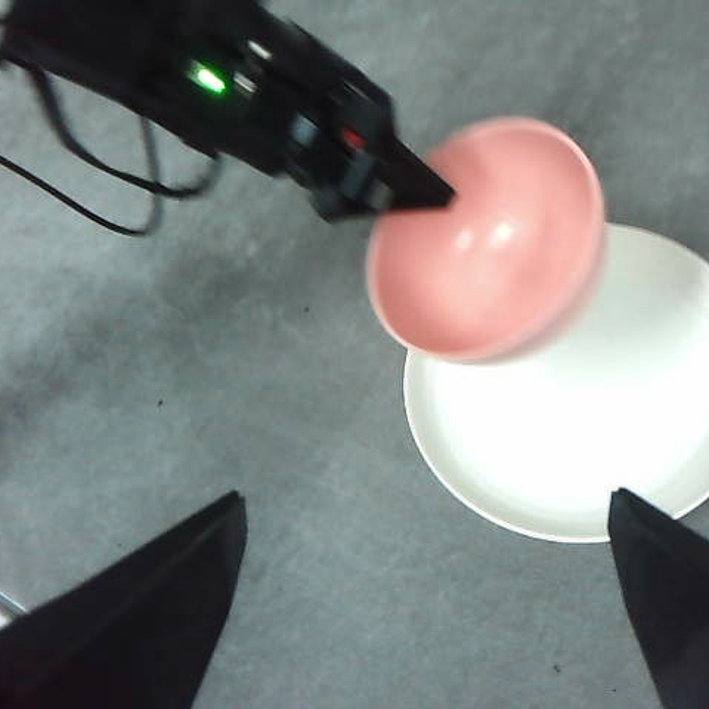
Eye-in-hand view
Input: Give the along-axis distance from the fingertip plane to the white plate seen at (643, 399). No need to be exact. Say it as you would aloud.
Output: Ten inches.
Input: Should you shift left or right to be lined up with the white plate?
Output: Right.
